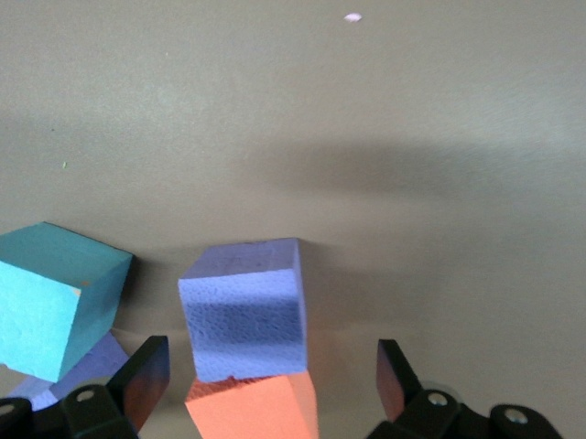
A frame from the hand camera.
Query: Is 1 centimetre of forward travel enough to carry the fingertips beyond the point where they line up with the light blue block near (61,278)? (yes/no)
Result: no
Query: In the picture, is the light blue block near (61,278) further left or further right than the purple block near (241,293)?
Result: left
